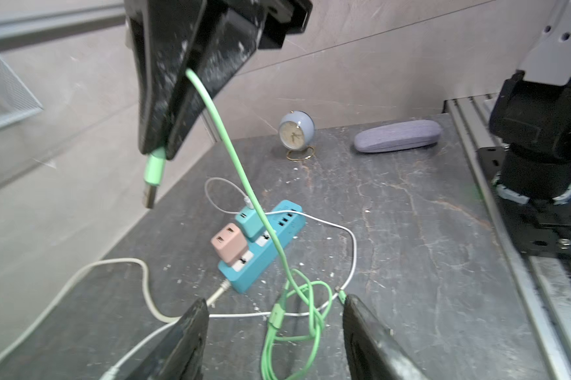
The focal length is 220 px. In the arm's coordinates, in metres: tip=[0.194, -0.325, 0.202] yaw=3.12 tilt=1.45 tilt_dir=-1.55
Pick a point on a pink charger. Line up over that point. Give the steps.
Pink charger: pixel (228, 243)
Spot straight below the gripper: below the image
Gap right in the image: about -0.109 m
Gap up in the image: about 0.164 m
Image right, in the arm's axes = (cos(yaw), sin(yaw)) = (cos(3.12), sin(3.12)) = (-1.000, 0.022)
Image up, in the arm's axes = (-sin(yaw), cos(yaw)) = (-0.022, -1.000)
Move = gap right * image right + gap up * image up = -0.109 * (-1.000, 0.022) + 0.164 * (-0.022, -1.000) = (0.105, -0.166) m
Target = tip + move = (0.194, -0.325) + (0.105, -0.166) = (0.299, -0.491) m
Length of the move = sqrt(0.105^2 + (-0.166)^2) = 0.196 m
Lined up before moving (within 0.02 m)? 0.196 >= 0.02, so no
